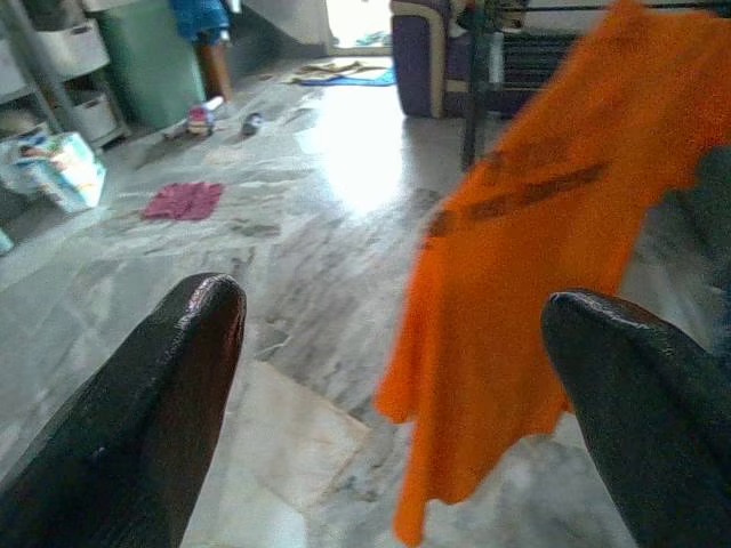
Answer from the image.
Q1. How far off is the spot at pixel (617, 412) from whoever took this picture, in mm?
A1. 77

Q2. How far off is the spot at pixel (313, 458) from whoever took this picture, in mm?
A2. 918

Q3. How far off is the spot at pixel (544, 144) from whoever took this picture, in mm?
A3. 363

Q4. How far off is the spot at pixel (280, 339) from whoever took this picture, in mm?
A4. 1163

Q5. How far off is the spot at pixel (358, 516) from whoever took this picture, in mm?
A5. 832

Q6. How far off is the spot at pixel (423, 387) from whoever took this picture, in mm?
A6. 411

